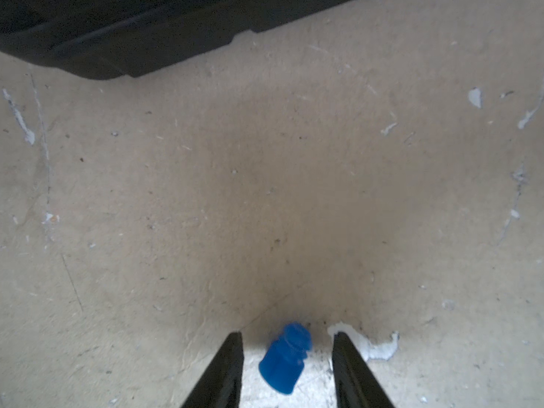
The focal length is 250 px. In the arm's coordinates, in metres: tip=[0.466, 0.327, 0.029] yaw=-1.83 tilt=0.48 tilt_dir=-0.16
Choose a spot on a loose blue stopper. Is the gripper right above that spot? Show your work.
Loose blue stopper: at (279, 365)
Spot straight below the gripper: (287, 344)
Error right in the image ≈ -0.003 m
Error up in the image ≈ -0.007 m
Image right, in the arm's axes = (cos(yaw), sin(yaw)) = (cos(-1.83), sin(-1.83)) = (-0.256, -0.967)
Image up, in the arm's axes = (-sin(yaw), cos(yaw)) = (0.967, -0.256)
Move = error right × image right + error up × image up = -0.003 × (-0.256, -0.967) + (-0.007) × (0.967, -0.256) = (-0.006, 0.005) m
New position = tip + move = (0.466, 0.327) + (-0.006, 0.005) = (0.460, 0.332) m
Length of the move = √((-0.006)² + 0.005²) = 0.008 m
Lined up (within 0.02 m)? 0.008 < 0.02, so yes
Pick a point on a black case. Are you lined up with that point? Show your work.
Black case: at (125, 31)
Spot straight below the gripper: (287, 344)
Error right in the image ≈ -0.049 m
Error up in the image ≈ 0.099 m
Image right, in the arm's axes = (cos(yaw), sin(yaw)) = (cos(-1.83), sin(-1.83)) = (-0.256, -0.967)
Image up, in the arm's axes = (-sin(yaw), cos(yaw)) = (0.967, -0.256)
Move = error right × image right + error up × image up = -0.049 × (-0.256, -0.967) + 0.099 × (0.967, -0.256) = (0.108, 0.022) m
New position = tip + move = (0.466, 0.327) + (0.108, 0.022) = (0.574, 0.349) m
Length of the move = √(0.108² + 0.022²) = 0.110 m
Lined up (within 0.02 m)? 0.110 ≥ 0.02, so no
